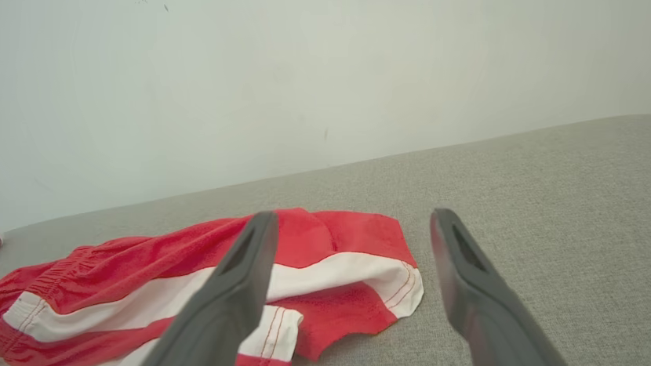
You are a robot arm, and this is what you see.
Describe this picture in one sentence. A red and white striped piece of clothing lies crumpled on a grey fabric-like surface in front of a pale wall, with two dark gripper fingers in the foreground.
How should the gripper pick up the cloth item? Pinch a raised fold or a loose edge of the fabric and lift it slowly.
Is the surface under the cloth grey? Yes, it's grey.
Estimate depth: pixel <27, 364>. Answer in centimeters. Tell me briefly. Pixel <27, 364> sits 27.9 centimeters from the camera.
